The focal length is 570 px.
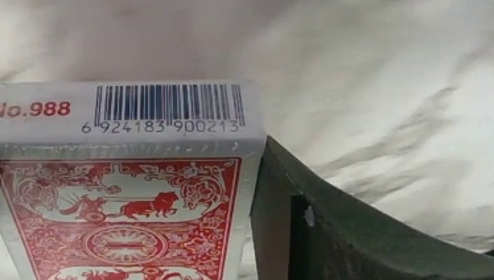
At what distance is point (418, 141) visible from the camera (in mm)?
205

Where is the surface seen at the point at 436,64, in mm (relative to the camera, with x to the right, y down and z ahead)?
(55, -23, 181)

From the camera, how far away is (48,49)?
172 millimetres

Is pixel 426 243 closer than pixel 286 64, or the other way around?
pixel 426 243

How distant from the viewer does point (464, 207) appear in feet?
0.757

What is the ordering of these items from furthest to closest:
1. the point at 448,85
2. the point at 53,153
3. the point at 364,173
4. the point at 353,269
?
the point at 364,173
the point at 448,85
the point at 53,153
the point at 353,269

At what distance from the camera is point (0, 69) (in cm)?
17.7

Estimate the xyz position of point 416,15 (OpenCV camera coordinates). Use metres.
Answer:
(0.047, -0.035, 0.168)

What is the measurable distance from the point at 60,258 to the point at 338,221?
0.299 feet

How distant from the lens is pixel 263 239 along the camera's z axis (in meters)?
0.132

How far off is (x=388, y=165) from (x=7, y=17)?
5.46 inches

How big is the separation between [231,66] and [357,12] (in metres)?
0.040

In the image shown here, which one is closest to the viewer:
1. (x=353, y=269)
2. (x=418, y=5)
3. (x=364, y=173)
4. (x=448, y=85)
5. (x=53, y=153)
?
(x=353, y=269)

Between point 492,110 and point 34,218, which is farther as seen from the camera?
point 492,110

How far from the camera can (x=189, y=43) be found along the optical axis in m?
0.173

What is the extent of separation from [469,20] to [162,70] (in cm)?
8.9

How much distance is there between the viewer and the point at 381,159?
0.690ft

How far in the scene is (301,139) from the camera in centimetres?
20.3

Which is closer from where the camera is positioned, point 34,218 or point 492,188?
point 34,218

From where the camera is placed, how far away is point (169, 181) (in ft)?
0.427

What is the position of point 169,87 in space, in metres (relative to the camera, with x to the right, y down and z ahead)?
(-0.018, -0.012, 0.128)

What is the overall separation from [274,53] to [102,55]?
5.3 cm

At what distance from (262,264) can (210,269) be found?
37mm
